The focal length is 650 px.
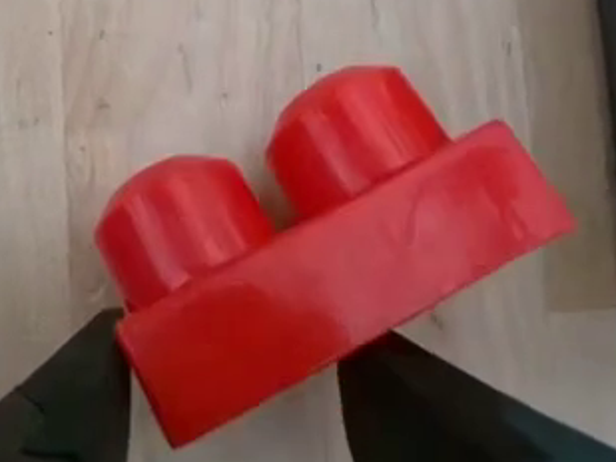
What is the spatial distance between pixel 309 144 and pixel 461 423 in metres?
0.040

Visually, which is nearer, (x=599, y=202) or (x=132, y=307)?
(x=132, y=307)

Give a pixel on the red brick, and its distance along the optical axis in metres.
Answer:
(341, 273), 0.083 metres

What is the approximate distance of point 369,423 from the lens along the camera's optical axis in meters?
0.090

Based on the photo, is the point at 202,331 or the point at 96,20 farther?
the point at 96,20

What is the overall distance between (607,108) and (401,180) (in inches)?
2.97

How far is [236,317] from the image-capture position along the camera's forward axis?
8.1cm

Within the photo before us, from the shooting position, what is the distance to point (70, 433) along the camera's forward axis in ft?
0.202

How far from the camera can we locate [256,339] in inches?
3.18

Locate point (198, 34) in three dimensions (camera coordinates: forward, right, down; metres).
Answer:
(0.122, -0.021, -0.038)

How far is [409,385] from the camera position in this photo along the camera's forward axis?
0.081 meters

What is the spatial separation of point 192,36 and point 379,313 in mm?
69

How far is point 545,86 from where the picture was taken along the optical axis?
0.459 feet

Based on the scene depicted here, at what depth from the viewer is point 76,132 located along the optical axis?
11.4 centimetres

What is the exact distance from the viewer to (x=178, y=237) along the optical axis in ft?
0.272

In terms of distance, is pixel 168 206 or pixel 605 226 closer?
pixel 168 206

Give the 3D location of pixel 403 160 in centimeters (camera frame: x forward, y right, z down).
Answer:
(8.8, 1.2, -0.9)

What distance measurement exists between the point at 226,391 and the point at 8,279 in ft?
0.173
